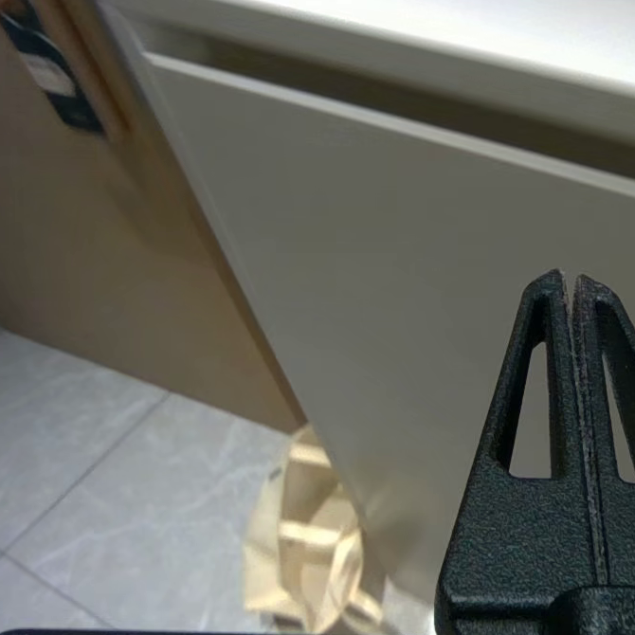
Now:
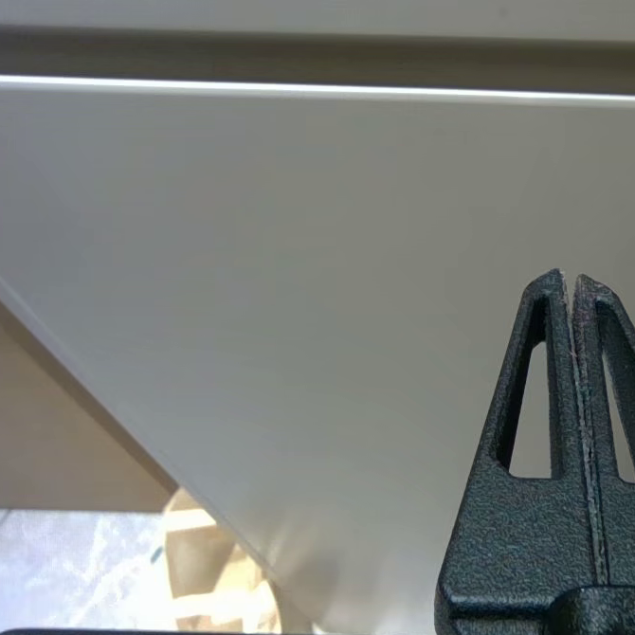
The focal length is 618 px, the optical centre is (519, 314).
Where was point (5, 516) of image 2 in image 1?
[166, 395]
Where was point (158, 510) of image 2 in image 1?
[284, 432]
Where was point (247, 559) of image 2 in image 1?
[347, 503]
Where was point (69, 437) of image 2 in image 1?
[231, 350]
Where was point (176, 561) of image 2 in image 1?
[289, 485]
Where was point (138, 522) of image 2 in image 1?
[264, 434]
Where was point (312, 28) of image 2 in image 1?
[552, 99]
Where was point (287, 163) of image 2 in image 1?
[492, 203]
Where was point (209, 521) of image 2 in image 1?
[325, 461]
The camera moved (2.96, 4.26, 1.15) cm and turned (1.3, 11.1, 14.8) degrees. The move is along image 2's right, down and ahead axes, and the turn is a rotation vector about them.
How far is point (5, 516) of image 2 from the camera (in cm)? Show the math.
Match in image 1: (166, 395)
Lens distortion: too large to triangulate
Depth ~ 105.2 cm
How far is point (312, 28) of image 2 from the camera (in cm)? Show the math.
Match in image 1: (552, 99)
Lens distortion: small
Without the rotation = (552, 99) rotated by (-1.3, -11.1, -14.8) degrees = (378, 125)
Parallax in y = 125 - 28 = 97 px
Pixels from centre = 125 - 314 = -189 px
Depth = (focal length * move down - pixels from centre * move ahead) / parallax = (618 * 4.26 - (-189) * 1.15) / 97 = (2632.68 - (-217.35)) / 97 = 2850.03 / 97 = 29.4 cm
